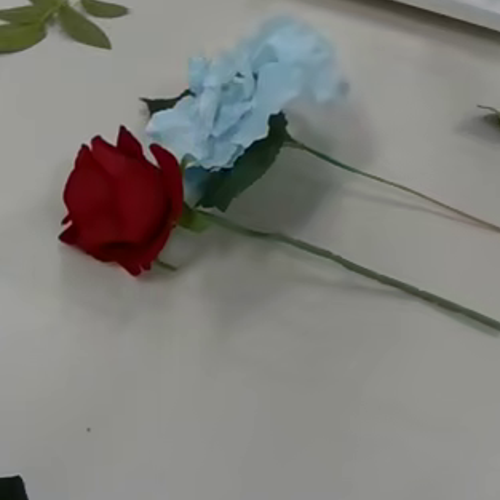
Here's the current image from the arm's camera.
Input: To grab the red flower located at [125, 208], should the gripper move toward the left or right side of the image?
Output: left
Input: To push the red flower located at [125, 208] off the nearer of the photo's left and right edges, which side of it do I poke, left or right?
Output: right
